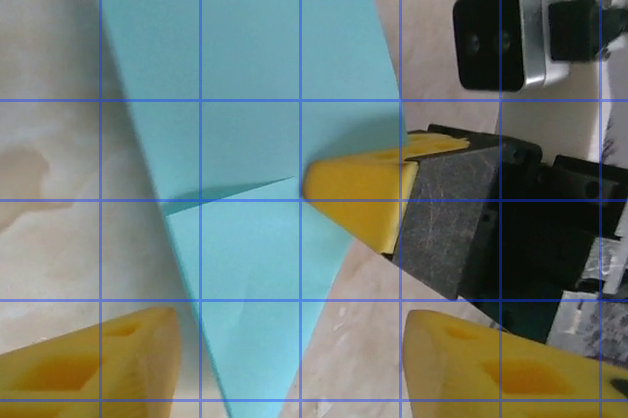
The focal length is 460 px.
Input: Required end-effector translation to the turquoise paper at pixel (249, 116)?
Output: 1.5cm left, 1.6cm up and 8.6cm forward to reach the turquoise paper at pixel (249, 116).
